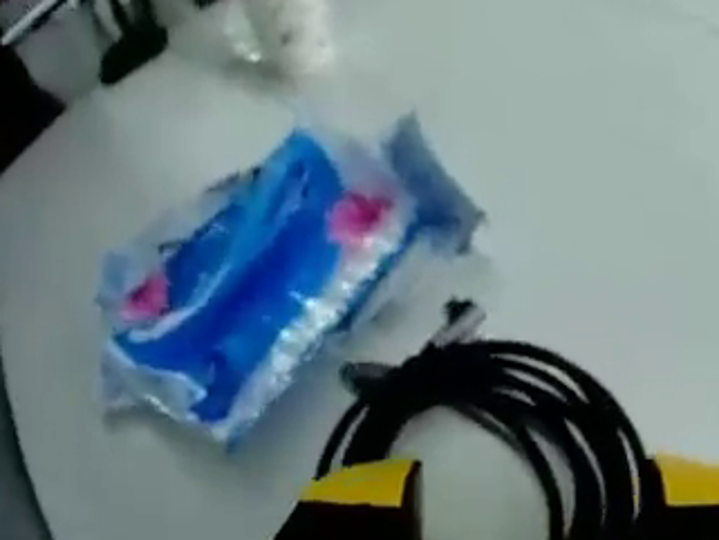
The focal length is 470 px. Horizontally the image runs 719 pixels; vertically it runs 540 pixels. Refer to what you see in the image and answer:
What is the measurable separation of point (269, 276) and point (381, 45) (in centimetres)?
23.5

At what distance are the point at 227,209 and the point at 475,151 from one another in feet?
0.449

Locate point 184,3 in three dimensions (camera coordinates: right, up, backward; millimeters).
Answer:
(-675, 865, -1384)

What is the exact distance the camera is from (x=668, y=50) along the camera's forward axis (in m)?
0.260

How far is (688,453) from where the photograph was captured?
12.7 cm

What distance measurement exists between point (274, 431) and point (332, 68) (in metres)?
0.266

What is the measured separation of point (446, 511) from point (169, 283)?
16.5 centimetres

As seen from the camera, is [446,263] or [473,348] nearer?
[473,348]

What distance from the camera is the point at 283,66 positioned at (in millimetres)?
341

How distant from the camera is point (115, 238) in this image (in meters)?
0.295

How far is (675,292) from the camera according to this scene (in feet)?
0.534

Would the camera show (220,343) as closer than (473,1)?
Yes

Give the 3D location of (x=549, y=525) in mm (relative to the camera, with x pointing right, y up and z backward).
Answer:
(55, -84, -129)

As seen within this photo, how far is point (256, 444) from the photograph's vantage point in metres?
0.182

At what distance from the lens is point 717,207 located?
0.178 m

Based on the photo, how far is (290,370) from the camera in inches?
6.82

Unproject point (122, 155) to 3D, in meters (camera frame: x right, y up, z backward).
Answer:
(-0.210, 0.089, -0.363)

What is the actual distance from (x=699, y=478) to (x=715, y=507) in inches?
0.41

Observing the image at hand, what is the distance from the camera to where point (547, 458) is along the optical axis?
0.145 meters

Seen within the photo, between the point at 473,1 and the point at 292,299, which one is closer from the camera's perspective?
the point at 292,299

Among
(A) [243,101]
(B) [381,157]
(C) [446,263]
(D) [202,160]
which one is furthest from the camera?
(A) [243,101]

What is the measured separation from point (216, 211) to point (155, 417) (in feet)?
0.372

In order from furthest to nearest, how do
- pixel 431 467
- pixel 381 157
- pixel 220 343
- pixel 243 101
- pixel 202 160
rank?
pixel 243 101, pixel 202 160, pixel 381 157, pixel 220 343, pixel 431 467
